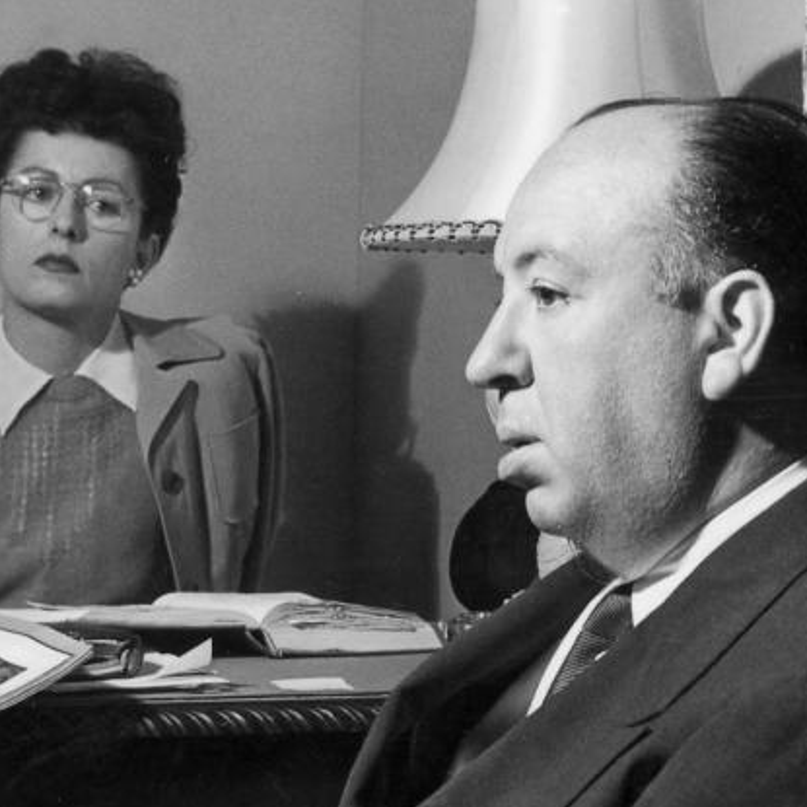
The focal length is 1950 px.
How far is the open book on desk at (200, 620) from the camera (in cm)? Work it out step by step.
Endpoints: (18, 618), (428, 620)
Real size ~ 33.4 cm
Size in pixels = sqrt((428 - 18)**2 + (620 - 618)**2) = 410 px
Distance = focal length * real size / size in pixels = 1950 * 33.4 / 410 = 158.9 cm
